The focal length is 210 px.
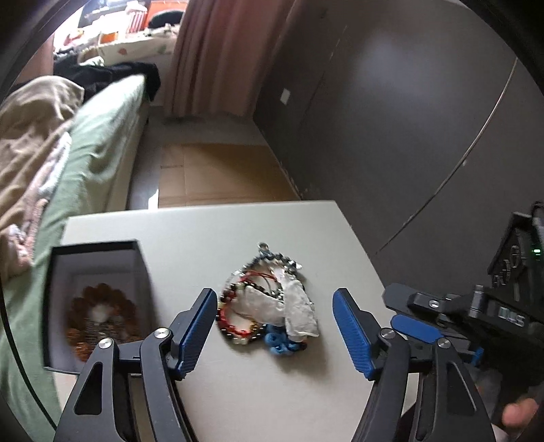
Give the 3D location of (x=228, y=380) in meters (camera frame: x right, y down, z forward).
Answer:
(-0.042, 0.134, 0.157)

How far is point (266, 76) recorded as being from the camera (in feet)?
3.862

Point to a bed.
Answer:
(92,142)

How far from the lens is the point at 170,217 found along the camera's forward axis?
0.800ft

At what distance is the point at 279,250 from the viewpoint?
266 millimetres

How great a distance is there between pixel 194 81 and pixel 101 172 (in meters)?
1.092

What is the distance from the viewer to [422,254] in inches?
19.79

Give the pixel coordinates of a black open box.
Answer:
[97,296]

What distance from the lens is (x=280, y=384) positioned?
0.550 ft

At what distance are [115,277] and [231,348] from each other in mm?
139

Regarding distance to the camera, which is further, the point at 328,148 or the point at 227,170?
the point at 227,170

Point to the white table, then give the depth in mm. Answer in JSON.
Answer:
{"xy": [211, 231], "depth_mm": 252}

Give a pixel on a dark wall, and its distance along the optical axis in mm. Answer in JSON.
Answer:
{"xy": [391, 119], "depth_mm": 523}

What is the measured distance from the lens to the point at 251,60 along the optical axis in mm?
1008

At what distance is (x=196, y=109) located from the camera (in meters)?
1.191

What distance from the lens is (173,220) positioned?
0.798 feet

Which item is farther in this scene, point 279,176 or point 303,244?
point 279,176

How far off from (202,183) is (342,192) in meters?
0.626

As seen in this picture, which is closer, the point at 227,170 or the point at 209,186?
the point at 209,186

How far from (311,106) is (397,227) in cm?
69.2

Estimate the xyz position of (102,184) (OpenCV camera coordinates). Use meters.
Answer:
(-0.397, -0.119, 0.353)
